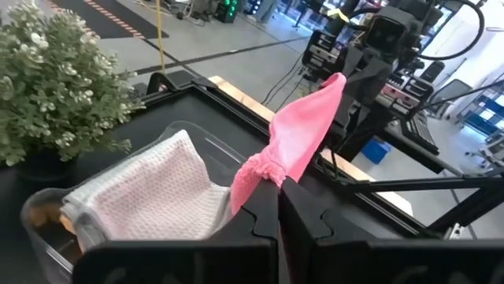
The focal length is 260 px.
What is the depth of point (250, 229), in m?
0.062
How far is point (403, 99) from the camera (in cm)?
35.3
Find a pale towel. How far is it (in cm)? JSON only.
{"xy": [153, 200], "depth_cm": 34.6}
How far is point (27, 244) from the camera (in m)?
0.293
